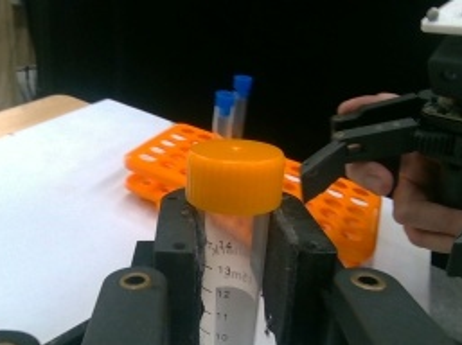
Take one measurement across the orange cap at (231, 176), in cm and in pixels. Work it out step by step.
Actual size ≈ 2.2 cm
Edges: (187, 172), (282, 182)
Size in pixels = √((282 − 187)² + (182 − 172)²) = 96 px
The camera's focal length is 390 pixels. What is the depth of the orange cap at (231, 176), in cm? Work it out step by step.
Depth = focal length × actual size ÷ size in pixels = 390 × 2.2 ÷ 96 = 8.9 cm
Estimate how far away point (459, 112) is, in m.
0.225
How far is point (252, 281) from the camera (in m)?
0.094
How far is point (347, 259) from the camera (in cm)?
31.8
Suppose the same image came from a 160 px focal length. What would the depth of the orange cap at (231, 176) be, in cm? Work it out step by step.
Depth = focal length × actual size ÷ size in pixels = 160 × 2.2 ÷ 96 = 3.7 cm
